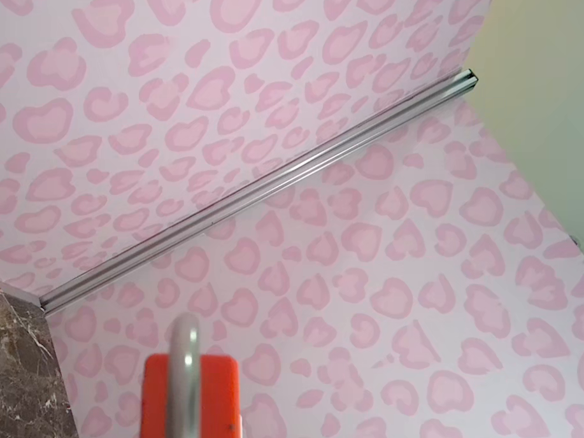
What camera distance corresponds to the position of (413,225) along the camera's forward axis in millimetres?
896

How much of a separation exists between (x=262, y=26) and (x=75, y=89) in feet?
0.818

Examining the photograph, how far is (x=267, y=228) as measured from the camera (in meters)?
0.886

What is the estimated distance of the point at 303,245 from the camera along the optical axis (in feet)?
2.879

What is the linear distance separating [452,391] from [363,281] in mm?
223

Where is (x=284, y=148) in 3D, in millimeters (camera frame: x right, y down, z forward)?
(-23, -124, 847)

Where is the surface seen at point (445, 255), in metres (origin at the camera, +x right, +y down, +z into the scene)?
(0.265, 0.067, 0.879)

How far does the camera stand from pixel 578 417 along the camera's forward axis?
79.8 cm

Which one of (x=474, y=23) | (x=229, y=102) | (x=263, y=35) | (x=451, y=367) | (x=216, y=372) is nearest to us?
(x=216, y=372)

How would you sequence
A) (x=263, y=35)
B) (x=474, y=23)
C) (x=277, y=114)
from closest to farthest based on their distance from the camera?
(x=263, y=35) → (x=277, y=114) → (x=474, y=23)

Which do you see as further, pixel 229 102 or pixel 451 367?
pixel 451 367

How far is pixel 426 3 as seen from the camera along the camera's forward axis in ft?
2.437

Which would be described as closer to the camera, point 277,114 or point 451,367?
point 277,114

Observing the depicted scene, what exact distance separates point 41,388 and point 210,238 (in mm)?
419

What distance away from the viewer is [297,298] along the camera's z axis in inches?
33.20

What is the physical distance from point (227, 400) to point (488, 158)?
3.086 feet

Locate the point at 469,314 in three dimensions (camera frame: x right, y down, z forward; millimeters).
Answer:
(296, 162, 846)

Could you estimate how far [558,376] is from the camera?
2.684ft

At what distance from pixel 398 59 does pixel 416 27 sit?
59 mm

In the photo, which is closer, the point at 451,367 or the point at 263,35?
the point at 263,35

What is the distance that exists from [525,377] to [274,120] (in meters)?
0.579

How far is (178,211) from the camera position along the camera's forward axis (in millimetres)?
819

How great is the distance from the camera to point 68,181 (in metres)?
0.572
